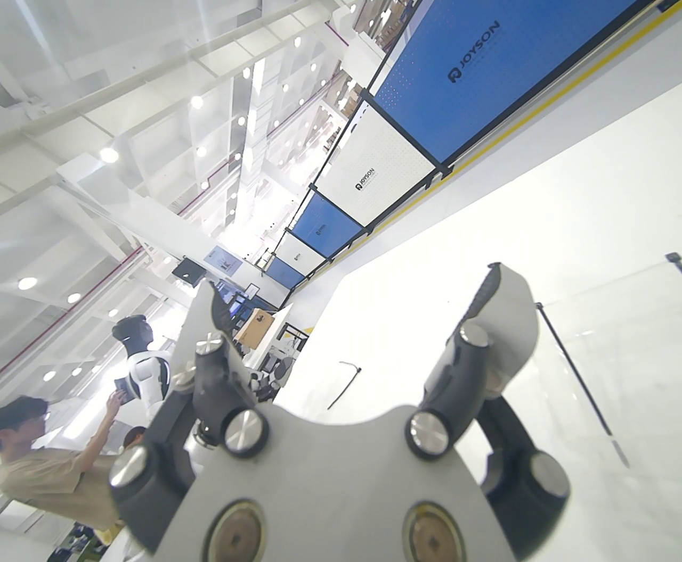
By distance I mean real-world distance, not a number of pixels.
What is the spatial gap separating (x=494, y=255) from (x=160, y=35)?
5112 millimetres

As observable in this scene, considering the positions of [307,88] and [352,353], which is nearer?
[352,353]

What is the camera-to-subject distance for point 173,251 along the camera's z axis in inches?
183.95

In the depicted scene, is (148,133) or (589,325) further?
(148,133)

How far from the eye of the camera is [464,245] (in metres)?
0.381

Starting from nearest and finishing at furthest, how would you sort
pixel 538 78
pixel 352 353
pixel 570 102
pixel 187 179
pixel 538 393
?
1. pixel 538 393
2. pixel 352 353
3. pixel 570 102
4. pixel 538 78
5. pixel 187 179

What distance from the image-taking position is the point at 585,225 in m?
0.238

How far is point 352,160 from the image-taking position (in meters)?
2.665

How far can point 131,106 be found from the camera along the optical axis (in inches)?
134.51

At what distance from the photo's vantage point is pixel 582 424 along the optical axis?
15.7 cm

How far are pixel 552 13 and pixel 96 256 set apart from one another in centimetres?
709.3

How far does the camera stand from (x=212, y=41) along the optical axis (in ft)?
11.842

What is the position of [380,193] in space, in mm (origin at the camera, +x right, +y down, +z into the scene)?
(425, -890, 2857)

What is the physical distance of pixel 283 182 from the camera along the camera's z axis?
5429 mm

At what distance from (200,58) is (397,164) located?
3760 mm

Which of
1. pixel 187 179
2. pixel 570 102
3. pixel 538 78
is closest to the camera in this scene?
pixel 570 102

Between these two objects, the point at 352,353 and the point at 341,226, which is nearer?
the point at 352,353

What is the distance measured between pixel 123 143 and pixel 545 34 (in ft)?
17.483

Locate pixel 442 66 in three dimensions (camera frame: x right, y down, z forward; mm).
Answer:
(710, -1474, 1747)

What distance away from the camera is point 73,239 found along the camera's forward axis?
431.3 centimetres

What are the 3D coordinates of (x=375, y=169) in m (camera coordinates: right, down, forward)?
(0.346, -1.086, 2.637)

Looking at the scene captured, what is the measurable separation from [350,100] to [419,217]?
4434mm

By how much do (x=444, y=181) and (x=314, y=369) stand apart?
2224 mm
